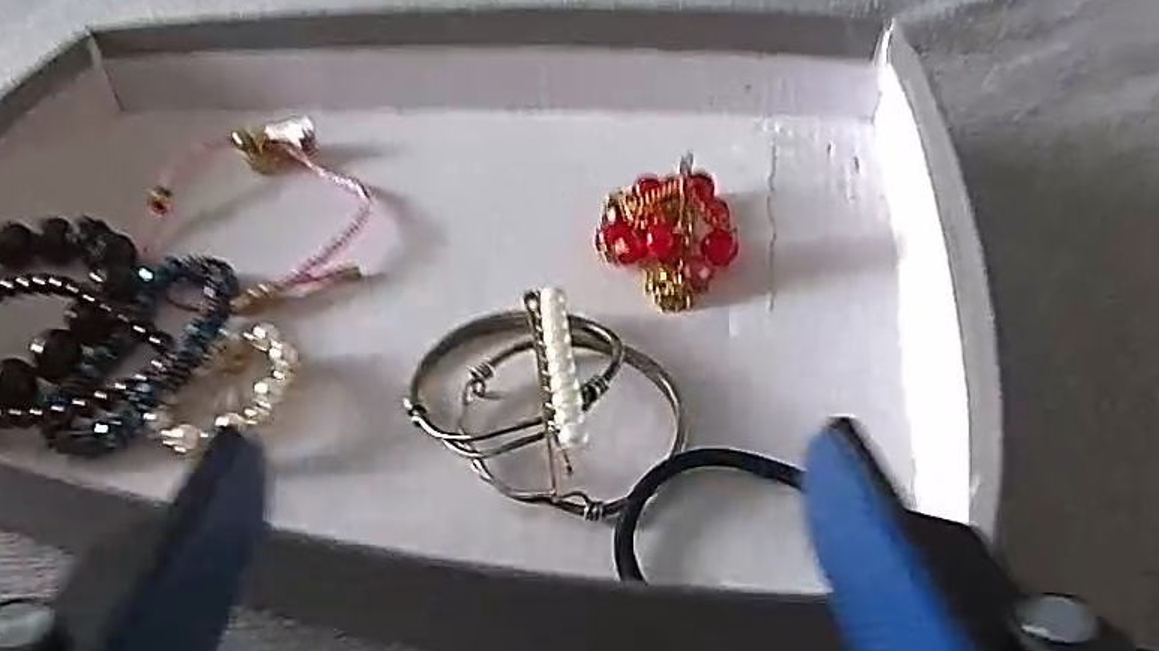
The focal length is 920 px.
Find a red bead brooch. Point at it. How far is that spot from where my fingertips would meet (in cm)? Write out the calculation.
Where the fingertips would meet: at (533, 463), depth ≈ 12.9 cm
Red bead brooch: at (670, 240), depth ≈ 21.9 cm
Forward = object depth - fingertip depth = 21.9 - 12.9 = 9.0 cm
Right of the fingertips ≈ 3.3 cm
Down from the fingertips ≈ -2.9 cm
Distance = sqrt(forward^2 + right^2 + down^2) = sqrt(9.0^2 + 3.3^2 + (-2.9)^2) = 10.0 cm
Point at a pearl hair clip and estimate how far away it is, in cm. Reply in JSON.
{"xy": [557, 359], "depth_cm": 19.7}
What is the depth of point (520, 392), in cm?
19.9
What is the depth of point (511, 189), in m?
0.264
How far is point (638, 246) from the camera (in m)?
0.224
